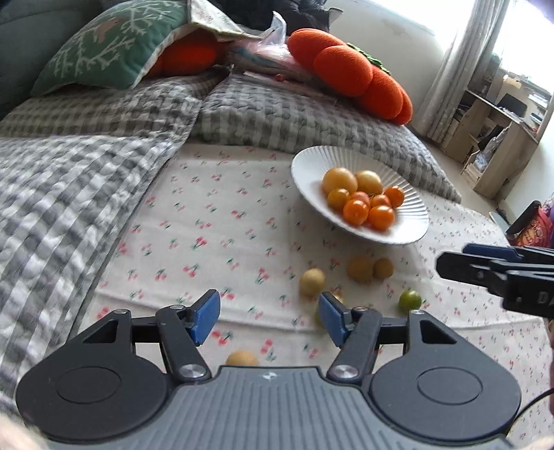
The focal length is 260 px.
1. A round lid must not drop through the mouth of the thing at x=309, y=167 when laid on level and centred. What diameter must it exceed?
19.7 cm
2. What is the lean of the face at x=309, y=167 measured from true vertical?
60°
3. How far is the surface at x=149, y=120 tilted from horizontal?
32°
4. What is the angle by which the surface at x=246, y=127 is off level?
70°
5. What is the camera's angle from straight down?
46°
